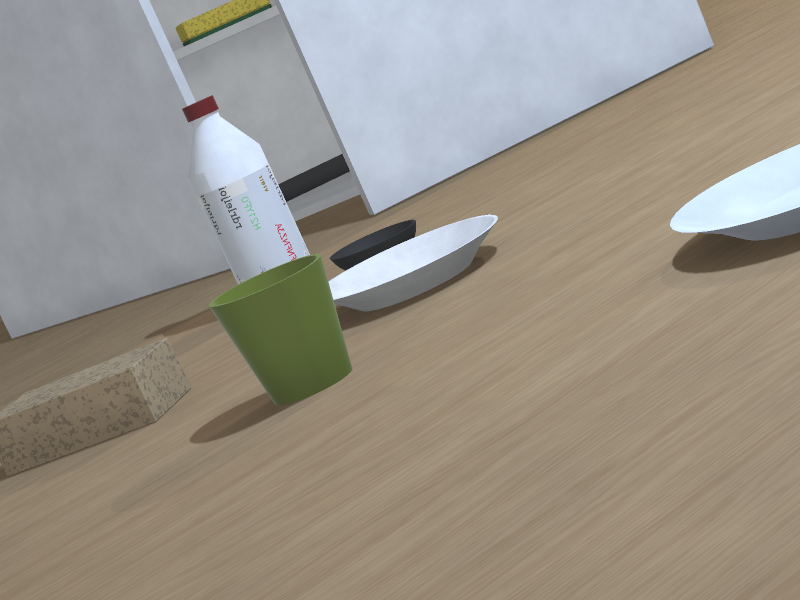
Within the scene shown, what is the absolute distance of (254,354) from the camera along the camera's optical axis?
110.6cm

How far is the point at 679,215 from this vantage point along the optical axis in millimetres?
1045

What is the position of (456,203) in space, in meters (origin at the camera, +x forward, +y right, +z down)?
(1.651, 0.053, -0.091)

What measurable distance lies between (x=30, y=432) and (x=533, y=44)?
815mm

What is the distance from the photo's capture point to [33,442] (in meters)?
1.273

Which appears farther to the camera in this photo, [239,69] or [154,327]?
[239,69]

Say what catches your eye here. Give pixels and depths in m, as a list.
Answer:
- bottle (240, 195): 1.532 m
- plate (408, 261): 1.382 m

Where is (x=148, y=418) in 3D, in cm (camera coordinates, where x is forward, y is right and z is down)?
(124.6, -17.8, 8.4)

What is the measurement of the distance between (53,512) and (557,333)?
0.347 meters

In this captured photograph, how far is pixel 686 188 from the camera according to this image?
1.235 metres

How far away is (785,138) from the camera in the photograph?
1.256m

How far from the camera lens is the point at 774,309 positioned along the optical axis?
846 millimetres

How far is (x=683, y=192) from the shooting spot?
1.226 meters

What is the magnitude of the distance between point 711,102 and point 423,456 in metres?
0.801

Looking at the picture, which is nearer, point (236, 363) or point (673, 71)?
point (236, 363)

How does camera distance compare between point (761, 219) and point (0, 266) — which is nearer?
point (761, 219)

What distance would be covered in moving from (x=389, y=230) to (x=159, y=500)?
0.548m

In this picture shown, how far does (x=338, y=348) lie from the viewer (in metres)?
1.116
